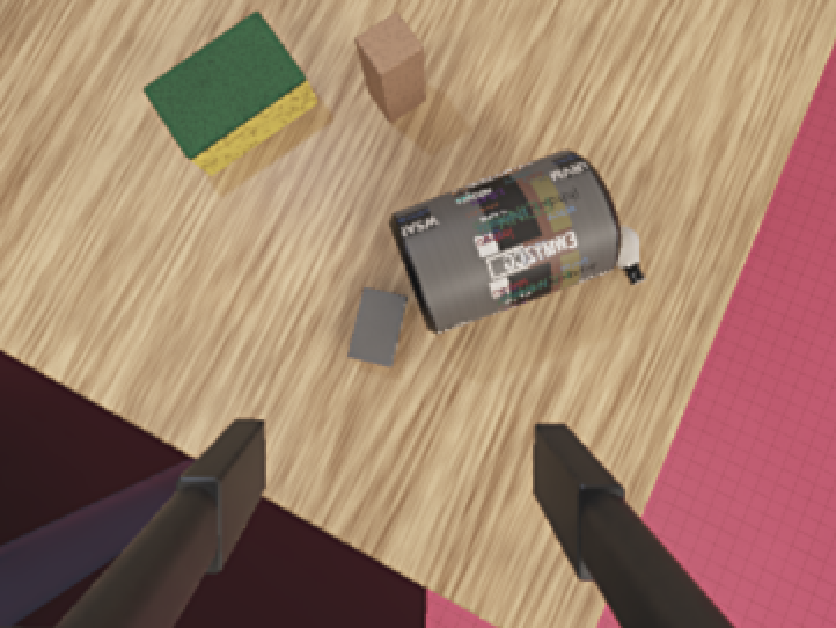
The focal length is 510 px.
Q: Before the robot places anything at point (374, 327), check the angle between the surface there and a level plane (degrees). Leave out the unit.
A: 0
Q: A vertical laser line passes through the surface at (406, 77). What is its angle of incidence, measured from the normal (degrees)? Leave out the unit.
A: 90
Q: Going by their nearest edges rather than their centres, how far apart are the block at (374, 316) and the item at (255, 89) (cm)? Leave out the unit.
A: 12.6
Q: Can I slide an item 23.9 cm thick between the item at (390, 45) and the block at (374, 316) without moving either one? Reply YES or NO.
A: NO
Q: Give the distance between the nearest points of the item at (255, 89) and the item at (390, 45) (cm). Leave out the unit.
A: 3.6
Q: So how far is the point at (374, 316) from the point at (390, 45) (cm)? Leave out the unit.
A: 15.7
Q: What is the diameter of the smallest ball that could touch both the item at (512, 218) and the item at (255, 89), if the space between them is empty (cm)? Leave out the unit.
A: 10.5
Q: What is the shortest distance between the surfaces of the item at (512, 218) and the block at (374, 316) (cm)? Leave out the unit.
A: 0.5
